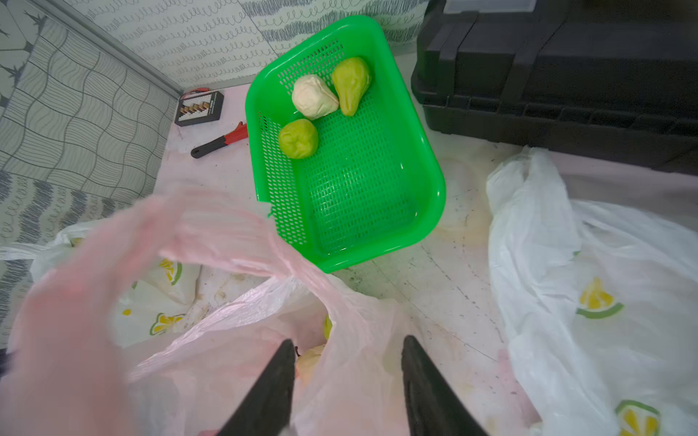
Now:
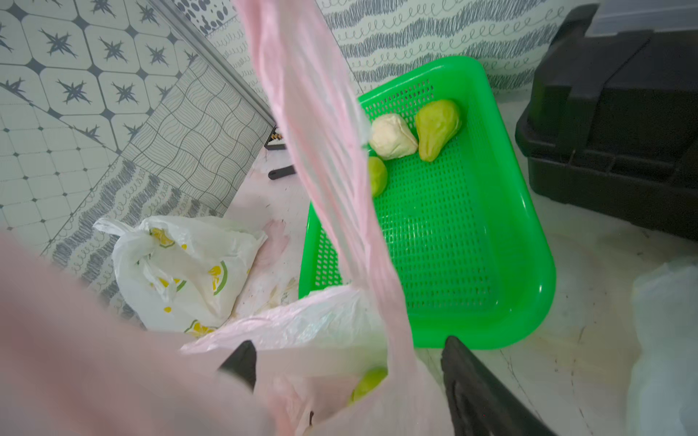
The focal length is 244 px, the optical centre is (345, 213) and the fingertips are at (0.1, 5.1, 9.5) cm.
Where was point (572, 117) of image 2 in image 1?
[443, 73]
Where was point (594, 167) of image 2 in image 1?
[460, 106]
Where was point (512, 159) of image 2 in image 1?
[411, 107]
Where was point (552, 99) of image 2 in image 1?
[430, 60]
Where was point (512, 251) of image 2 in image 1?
[420, 176]
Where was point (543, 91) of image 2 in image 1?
[424, 55]
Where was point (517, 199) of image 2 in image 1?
[417, 138]
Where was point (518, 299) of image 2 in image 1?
[426, 208]
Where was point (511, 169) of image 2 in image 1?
[411, 115]
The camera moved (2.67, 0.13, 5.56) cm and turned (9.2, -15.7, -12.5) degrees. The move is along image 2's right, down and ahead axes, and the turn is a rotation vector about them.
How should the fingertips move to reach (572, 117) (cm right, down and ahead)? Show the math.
In image 1: (443, 73)
Lens distortion: small, but non-square pixels can throw off triangulation
Depth by eye ≈ 19.3 cm
Right of the camera ≈ 18.0 cm
Down from the camera ≈ -7.0 cm
Offset = (right, down, depth) − fingertips = (18.0, -7.0, 19.3) − (0.1, 5.1, 9.5) = (17.9, -12.1, 9.8) cm
Between the fingers? no
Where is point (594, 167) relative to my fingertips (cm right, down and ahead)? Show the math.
In image 1: (460, 106)
Lens distortion: small, but non-square pixels can throw off triangulation
Depth by eye ≈ 20.8 cm
Right of the camera ≈ 21.3 cm
Down from the camera ≈ -3.7 cm
Offset = (right, down, depth) − fingertips = (21.3, -3.7, 20.8) − (0.1, 5.1, 9.5) = (21.2, -8.8, 11.3) cm
Between the fingers? no
